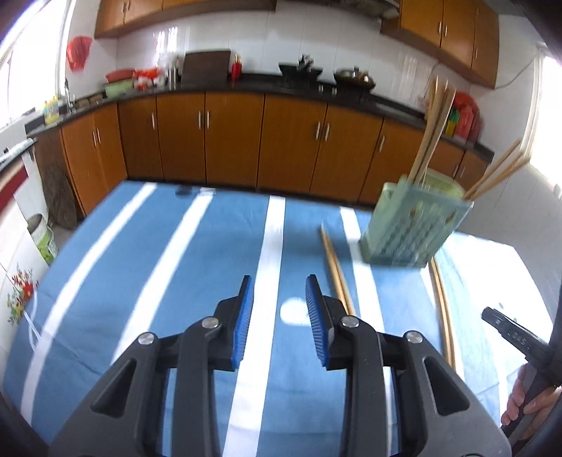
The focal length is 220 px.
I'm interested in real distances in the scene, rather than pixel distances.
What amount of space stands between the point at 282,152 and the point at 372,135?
24.10 inches

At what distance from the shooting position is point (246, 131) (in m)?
1.277

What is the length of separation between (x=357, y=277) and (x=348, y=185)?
132.7 centimetres

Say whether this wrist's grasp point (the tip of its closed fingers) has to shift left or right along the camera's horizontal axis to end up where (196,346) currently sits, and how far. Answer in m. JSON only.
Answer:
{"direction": "left", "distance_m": 0.028}

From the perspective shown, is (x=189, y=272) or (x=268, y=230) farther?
(x=268, y=230)

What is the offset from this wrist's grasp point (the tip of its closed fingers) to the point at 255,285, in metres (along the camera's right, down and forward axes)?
(-0.029, 0.033, 0.122)

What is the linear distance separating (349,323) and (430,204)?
22.7cm

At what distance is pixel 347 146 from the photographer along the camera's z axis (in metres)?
1.296

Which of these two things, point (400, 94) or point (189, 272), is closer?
point (189, 272)

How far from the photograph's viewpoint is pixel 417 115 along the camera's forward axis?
4.992 feet

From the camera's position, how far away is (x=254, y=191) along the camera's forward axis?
1.597 m

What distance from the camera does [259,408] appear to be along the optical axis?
0.145 metres

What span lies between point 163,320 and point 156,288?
45mm

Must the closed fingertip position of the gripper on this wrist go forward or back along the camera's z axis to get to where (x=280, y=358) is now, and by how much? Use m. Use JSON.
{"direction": "forward", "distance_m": 0.058}

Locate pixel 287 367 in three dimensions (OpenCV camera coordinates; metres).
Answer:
(0.007, 0.136, 0.181)

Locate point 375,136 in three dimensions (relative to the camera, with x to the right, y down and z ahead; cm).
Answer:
(62.7, -61.2, 122.7)

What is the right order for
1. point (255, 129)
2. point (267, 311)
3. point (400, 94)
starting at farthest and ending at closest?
point (400, 94), point (255, 129), point (267, 311)

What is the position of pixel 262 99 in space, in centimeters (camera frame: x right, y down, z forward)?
(-10.5, -78.4, 113.5)

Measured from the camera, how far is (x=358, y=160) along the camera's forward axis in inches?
53.42

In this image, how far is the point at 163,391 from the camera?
0.051 metres

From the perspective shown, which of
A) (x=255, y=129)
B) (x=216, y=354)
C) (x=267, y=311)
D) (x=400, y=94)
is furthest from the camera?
(x=400, y=94)

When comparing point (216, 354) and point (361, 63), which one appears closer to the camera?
point (216, 354)

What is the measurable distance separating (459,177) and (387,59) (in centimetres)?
118.1

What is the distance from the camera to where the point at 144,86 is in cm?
130.4

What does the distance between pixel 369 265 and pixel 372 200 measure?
140.7 cm

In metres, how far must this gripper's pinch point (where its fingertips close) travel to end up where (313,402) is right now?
0.134

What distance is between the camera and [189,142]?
1.329 meters
